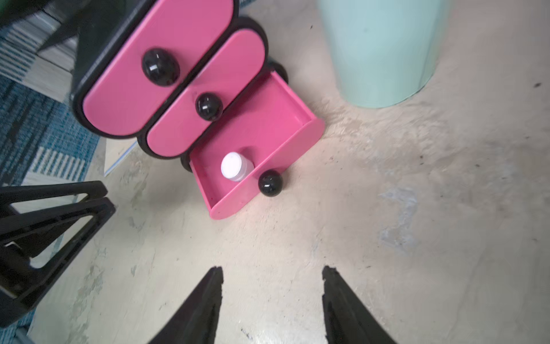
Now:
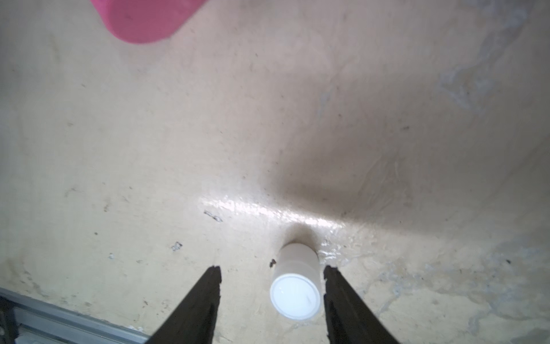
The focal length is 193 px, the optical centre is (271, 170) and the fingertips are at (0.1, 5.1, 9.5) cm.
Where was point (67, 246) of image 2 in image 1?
out of view
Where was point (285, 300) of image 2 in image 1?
out of view
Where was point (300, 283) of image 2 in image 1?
out of view
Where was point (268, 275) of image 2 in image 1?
out of view
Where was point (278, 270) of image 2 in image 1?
out of view
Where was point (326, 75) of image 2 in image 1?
[313, 232]
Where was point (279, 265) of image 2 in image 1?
out of view
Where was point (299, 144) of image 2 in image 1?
[302, 276]
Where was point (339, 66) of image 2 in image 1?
[320, 228]
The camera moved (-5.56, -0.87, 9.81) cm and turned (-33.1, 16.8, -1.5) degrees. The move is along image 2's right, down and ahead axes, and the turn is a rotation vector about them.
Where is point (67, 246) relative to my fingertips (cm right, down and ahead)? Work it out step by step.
Same point in image 1: out of view, so can't triangulate
Estimated depth ≈ 20.8 cm
Right of the camera ≈ -22.1 cm
Down from the camera ≈ 7.7 cm
From the fingertips = (right, down, depth) - fingertips = (-22.1, 7.7, 20.8) - (0.1, 5.1, 9.5) = (-22.2, 2.6, 11.3) cm
If I closed now, would that point be between the fingertips? no
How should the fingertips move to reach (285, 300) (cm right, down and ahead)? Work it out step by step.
Same point in image 1: out of view, so can't triangulate
Estimated depth ≈ 12.6 cm
Right of the camera ≈ 0.9 cm
Down from the camera ≈ 7.9 cm
From the fingertips = (right, down, depth) - fingertips = (0.9, 7.9, 12.6) - (0.1, 5.1, 9.5) = (0.8, 2.8, 3.1) cm
If I closed now, would that point be between the fingertips? no
